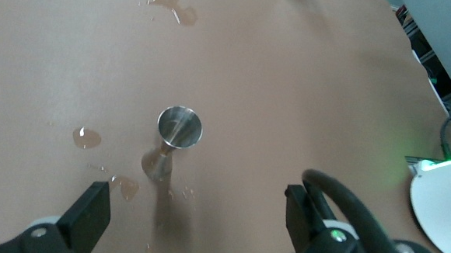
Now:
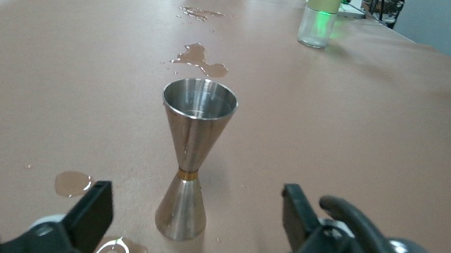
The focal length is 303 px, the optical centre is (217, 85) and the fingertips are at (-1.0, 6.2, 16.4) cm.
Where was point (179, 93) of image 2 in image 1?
[166, 122]
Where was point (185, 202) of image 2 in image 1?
[162, 162]
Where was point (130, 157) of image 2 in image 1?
[122, 116]
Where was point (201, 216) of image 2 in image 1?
[170, 166]
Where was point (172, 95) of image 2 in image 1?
[163, 121]
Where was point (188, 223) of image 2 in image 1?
[162, 169]
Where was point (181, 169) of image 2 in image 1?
[162, 150]
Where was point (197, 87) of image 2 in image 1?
[177, 117]
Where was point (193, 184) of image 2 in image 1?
[168, 155]
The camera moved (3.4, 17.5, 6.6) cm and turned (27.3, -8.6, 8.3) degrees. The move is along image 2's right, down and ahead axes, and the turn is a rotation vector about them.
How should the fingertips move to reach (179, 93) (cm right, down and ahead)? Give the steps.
In image 1: (166, 122)
Lens distortion: small
Corrected for the turn = (166, 122) rotated by (-27.3, 8.6, -8.3) degrees = (226, 295)
Parallax in y = 295 - 93 = 202 px
Pixels from centre = 295 - 85 = 210 px
Depth = (focal length × move down - pixels from centre × move ahead) / parallax = (303 × 17.5 - 210 × 6.6) / 202 = (5302.5 - 1386) / 202 = 3916.5 / 202 = 19.4 cm
Right of the camera = (x - centre x) × depth / focal length = (179 - 217) × 19.4 / 303 = -2.4 cm
Down from the camera = (y - centre y) × depth / focal length = (93 - 85) × 19.4 / 303 = 0.5 cm
Offset = (right, down, depth) - fingertips = (-2.4, 0.5, 19.4) - (-1.0, 6.2, 16.4) = (-1.4, -5.7, 3.0) cm
If I closed now, would that point be between the fingertips? no
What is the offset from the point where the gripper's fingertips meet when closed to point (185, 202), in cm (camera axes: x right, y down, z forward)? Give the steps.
In image 1: (162, 162)
Lens distortion: small
Corrected for the turn = (162, 162) rotated by (-27.3, 8.6, -8.3) degrees = (227, 357)
Parallax in y = 357 - 202 = 155 px
Pixels from centre = 357 - 85 = 272 px
Depth = (focal length × move down - pixels from centre × move ahead) / parallax = (303 × 17.5 - 272 × 6.6) / 155 = (5302.5 - 1795.2) / 155 = 3507.3 / 155 = 22.6 cm
Right of the camera = (x - centre x) × depth / focal length = (185 - 217) × 22.6 / 303 = -2.4 cm
Down from the camera = (y - centre y) × depth / focal length = (202 - 85) × 22.6 / 303 = 8.7 cm
Offset = (right, down, depth) - fingertips = (-2.4, 8.7, 22.6) - (-1.0, 6.2, 16.4) = (-1.4, 2.5, 6.2) cm
If I closed now, would that point be between the fingertips? no
